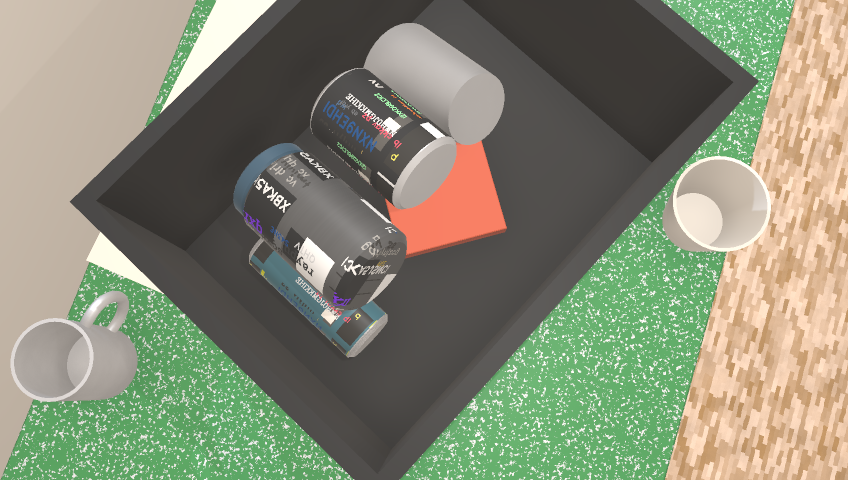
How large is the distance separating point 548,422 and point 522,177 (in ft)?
0.77

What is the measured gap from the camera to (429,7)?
0.84 metres

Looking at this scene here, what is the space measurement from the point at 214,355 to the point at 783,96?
1.43 metres

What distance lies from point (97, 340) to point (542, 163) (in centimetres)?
43.9

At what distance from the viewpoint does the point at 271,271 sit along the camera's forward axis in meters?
0.74

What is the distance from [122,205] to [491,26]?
1.352ft

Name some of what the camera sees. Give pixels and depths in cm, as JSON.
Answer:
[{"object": "can", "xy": [383, 138], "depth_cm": 65.6}]

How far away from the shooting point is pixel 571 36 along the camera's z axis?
0.72 m

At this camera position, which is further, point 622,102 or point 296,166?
point 622,102

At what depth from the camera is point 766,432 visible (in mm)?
1624

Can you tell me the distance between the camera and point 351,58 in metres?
0.77

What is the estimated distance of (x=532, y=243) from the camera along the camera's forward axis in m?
0.79

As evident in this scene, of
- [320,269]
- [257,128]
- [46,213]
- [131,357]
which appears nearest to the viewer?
[320,269]

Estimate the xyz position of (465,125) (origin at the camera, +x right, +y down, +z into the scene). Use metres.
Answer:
(0.035, -0.098, 0.700)

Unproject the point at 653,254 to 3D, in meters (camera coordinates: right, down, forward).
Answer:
(0.222, 0.014, 0.794)

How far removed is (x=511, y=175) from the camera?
0.81 metres

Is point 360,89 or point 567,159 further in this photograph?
point 567,159

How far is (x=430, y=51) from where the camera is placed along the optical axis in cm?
70.8
